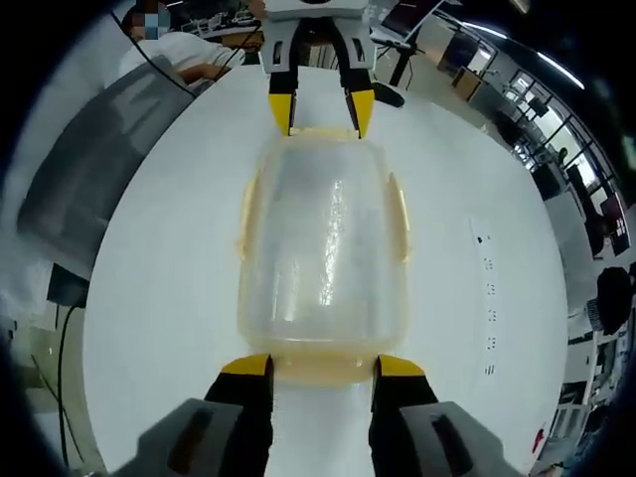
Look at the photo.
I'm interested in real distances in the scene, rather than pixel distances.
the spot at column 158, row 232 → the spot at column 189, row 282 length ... 8.6 cm
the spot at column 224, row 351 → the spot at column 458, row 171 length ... 48.4 cm
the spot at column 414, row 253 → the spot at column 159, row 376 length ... 33.9 cm
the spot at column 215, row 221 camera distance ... 22.2 cm
